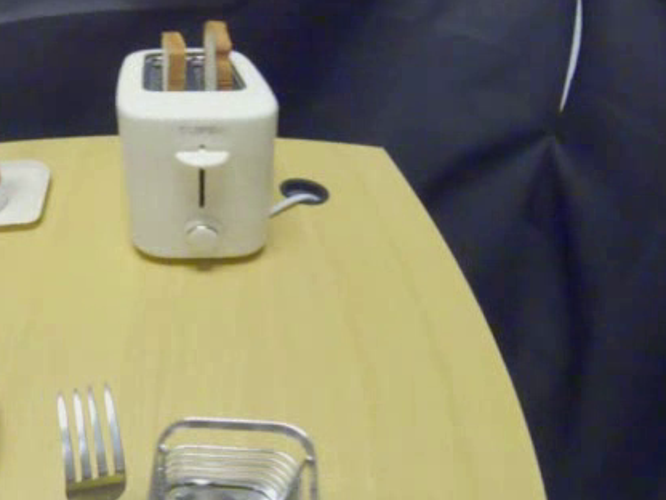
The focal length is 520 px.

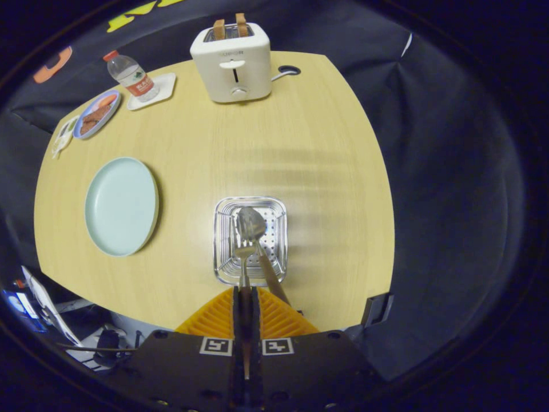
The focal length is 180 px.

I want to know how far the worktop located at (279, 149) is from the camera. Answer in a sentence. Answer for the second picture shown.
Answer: The photo places the worktop located at (279, 149) at a depth of 301 mm.
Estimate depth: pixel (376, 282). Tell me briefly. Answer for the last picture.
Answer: The distance between the lens and pixel (376, 282) is 266 mm.
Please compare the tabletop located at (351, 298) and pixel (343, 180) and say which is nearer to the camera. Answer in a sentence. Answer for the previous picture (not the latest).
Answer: Of the two, the tabletop located at (351, 298) and pixel (343, 180), the one nearest the camera is the tabletop located at (351, 298).
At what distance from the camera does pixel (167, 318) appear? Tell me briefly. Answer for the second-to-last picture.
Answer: Pixel (167, 318) has a depth from the camera of 392 mm.
